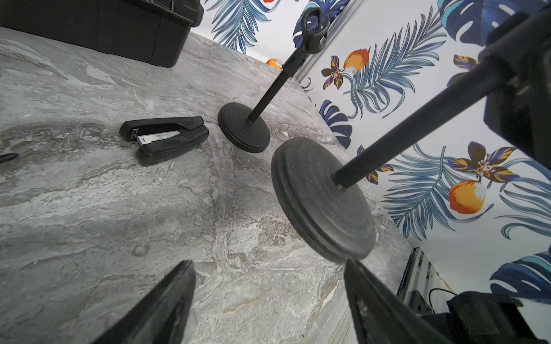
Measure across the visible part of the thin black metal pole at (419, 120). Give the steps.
Real size ≈ 1.5 cm
Opposite edges: (414, 112), (428, 133)
Size in pixels = √((428 − 414)² + (133 − 112)²) = 25 px
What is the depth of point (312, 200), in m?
0.13
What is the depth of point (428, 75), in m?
0.56
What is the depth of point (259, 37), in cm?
63.4
